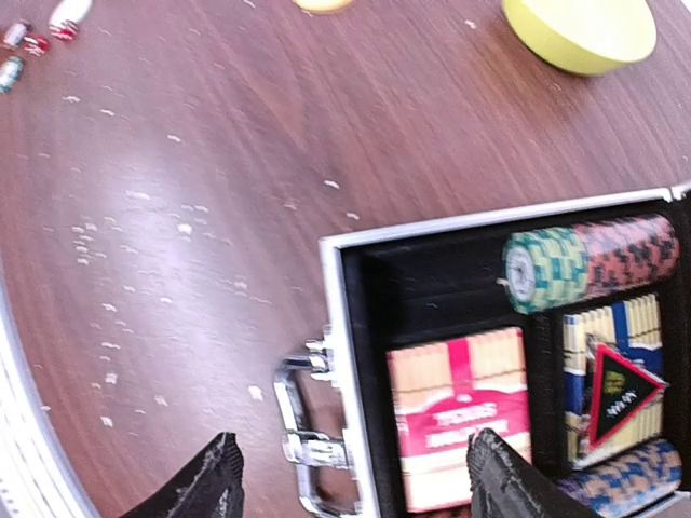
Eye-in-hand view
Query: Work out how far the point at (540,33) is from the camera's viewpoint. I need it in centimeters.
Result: Roughly 16.7cm.
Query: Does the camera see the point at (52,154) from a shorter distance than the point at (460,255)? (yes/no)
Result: no
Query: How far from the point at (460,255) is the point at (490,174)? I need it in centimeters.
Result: It's about 5.4cm.
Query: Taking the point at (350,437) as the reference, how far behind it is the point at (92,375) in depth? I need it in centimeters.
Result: Something like 3.9cm.
